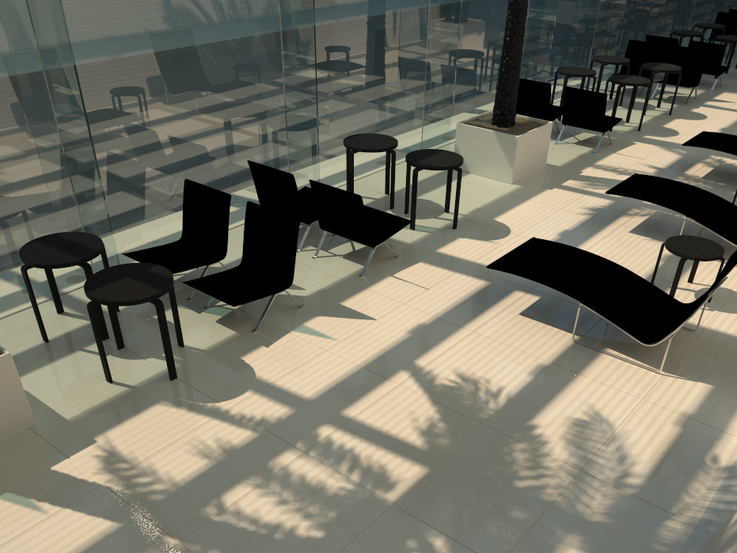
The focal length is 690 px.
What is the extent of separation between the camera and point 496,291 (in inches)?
283

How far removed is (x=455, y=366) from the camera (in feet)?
19.5

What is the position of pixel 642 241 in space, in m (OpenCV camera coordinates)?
(3.25, -0.40, 8.40)

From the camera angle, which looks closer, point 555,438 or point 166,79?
point 555,438

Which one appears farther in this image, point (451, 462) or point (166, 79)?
point (166, 79)

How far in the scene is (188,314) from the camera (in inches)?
263

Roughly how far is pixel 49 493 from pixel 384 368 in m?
2.77

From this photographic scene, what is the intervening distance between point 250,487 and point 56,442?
1.55 metres

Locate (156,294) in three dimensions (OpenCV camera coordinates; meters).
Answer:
(-1.63, 0.14, 5.40)

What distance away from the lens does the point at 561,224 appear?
8.82 m

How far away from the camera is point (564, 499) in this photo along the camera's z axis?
14.7 feet

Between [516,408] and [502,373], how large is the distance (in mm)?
496

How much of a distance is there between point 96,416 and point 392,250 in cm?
370

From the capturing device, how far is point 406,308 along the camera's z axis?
685 centimetres

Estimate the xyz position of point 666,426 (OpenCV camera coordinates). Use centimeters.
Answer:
(232, 115, 522)

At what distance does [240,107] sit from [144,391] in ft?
12.5

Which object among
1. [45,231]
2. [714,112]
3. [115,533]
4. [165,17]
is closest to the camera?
[115,533]

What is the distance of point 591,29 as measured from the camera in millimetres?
14536

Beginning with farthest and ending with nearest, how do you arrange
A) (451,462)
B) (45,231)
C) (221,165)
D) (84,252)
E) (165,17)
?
(221,165) → (165,17) → (45,231) → (84,252) → (451,462)

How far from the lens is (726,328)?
6.59 meters

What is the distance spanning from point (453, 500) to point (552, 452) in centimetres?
93

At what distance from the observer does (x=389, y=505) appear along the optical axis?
174 inches
